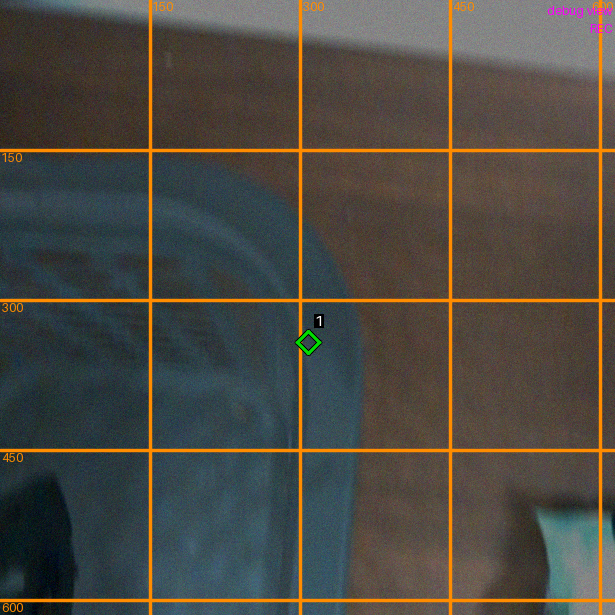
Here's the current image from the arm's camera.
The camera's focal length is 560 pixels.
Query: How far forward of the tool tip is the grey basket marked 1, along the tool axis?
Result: 75 mm.
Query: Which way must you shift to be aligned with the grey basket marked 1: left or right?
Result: Left, no doubt.
